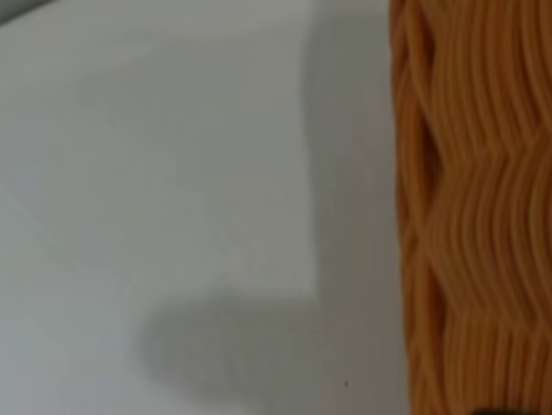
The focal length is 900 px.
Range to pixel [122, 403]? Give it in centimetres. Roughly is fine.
30 cm

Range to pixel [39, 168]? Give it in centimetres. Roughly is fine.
32 cm

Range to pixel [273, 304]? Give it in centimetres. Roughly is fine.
30 cm

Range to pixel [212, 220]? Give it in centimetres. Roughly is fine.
31 cm

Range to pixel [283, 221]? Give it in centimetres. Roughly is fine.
31 cm

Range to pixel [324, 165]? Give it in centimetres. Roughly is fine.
32 cm

